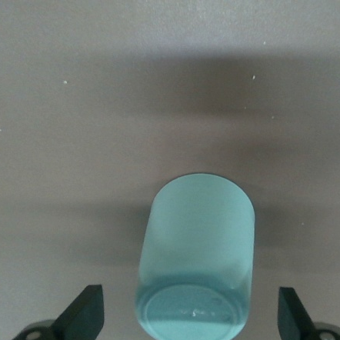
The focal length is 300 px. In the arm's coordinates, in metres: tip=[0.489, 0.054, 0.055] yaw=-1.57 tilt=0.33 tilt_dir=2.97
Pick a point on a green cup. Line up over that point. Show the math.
Green cup: pixel (197, 262)
Spot straight below the gripper: (193, 294)
Offset right in the image ≈ 0.005 m
Offset up in the image ≈ 0.036 m
Image right, in the arm's axes = (cos(yaw), sin(yaw)) = (cos(-1.57), sin(-1.57)) = (0.001, -1.000)
Image up, in the arm's axes = (-sin(yaw), cos(yaw)) = (1.000, 0.001)
Move = offset right · image right + offset up · image up = 0.005 · (0.001, -1.000) + 0.036 · (1.000, 0.001) = (0.036, -0.005) m
New position = tip + move = (0.489, 0.054) + (0.036, -0.005) = (0.525, 0.049) m
Distance to move = √(0.036² + (-0.005)²) = 0.036 m
Lined up before moving (within 0.02 m)? 0.036 ≥ 0.02, so no
